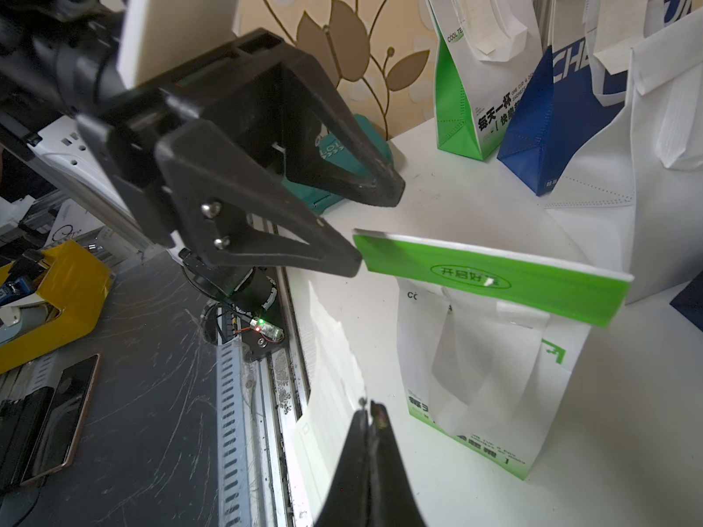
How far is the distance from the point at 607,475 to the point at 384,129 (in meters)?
0.68

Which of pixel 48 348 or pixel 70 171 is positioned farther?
pixel 48 348

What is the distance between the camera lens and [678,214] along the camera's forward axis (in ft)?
0.91

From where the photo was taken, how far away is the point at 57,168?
362 mm

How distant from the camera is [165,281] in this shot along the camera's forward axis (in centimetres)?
63.0

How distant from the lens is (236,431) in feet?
1.32

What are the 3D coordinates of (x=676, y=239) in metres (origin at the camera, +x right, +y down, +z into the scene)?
(0.338, -0.023, 0.291)

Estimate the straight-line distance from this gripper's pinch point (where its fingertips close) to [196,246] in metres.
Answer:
0.11

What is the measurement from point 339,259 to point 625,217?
1.125ft

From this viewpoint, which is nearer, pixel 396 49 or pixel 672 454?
pixel 672 454

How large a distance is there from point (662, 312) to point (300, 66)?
0.43 meters

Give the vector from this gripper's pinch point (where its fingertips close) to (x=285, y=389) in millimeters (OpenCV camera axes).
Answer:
(-95, 112, 317)

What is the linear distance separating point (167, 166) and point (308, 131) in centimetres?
7.9

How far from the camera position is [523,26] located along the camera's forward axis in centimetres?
44.5

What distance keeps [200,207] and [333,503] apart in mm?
114

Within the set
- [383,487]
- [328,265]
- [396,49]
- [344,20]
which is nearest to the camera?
[383,487]

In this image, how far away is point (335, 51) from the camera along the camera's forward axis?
575mm

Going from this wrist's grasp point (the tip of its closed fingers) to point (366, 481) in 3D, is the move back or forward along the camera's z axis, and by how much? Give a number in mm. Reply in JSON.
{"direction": "back", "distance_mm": 28}

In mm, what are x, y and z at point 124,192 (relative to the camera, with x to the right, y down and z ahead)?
(-102, -30, 138)

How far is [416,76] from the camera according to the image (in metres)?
0.65

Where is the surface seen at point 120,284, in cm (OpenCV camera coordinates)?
(-50.9, 4.2, 67.8)

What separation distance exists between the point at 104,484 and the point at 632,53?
0.73 meters

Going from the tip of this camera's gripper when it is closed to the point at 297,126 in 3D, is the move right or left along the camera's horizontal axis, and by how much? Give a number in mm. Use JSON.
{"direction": "left", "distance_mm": 35}

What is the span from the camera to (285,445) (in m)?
0.37

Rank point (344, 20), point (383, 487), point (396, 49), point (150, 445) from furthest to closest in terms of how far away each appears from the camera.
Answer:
point (396, 49)
point (344, 20)
point (150, 445)
point (383, 487)

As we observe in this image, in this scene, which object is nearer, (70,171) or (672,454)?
(672,454)

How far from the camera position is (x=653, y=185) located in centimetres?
26.3
